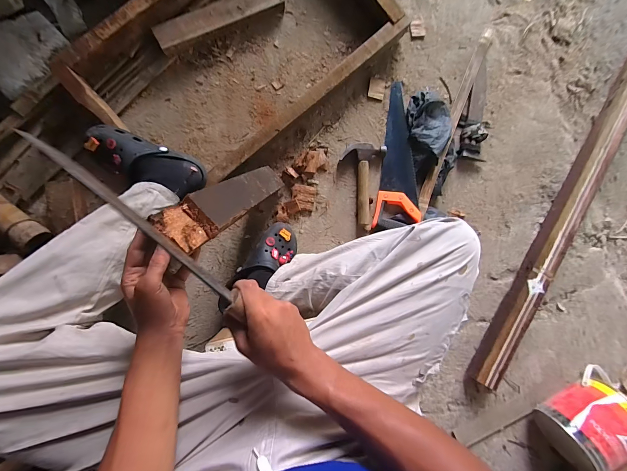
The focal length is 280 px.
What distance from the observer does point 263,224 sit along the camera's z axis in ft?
2.404

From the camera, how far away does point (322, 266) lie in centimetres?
56.2

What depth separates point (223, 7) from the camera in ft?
2.348

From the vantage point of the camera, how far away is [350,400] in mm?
317

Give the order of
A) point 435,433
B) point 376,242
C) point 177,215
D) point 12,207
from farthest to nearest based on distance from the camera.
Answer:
1. point 12,207
2. point 376,242
3. point 177,215
4. point 435,433

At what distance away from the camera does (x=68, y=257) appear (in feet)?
1.438

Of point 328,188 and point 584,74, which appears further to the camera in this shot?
point 584,74

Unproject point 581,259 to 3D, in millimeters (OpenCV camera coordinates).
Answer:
(746, 67, 771)

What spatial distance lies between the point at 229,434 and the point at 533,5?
4.288 feet

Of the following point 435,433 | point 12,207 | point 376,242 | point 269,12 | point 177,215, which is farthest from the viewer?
point 269,12

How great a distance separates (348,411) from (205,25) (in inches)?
34.69

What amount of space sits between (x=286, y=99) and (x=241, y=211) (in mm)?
430

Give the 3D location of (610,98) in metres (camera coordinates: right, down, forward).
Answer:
(0.832, -0.383, 0.778)

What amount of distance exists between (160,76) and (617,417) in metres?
1.369

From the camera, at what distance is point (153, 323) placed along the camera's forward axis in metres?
0.341

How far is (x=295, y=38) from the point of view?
2.510ft

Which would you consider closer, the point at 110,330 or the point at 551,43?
the point at 110,330

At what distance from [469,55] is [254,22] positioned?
1.983 feet

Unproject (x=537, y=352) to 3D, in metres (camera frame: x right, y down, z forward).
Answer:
(0.611, 0.319, 0.757)

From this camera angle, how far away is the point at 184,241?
362 millimetres

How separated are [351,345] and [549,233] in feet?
2.216

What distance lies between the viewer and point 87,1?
0.750 m

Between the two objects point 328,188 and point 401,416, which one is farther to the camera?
point 328,188
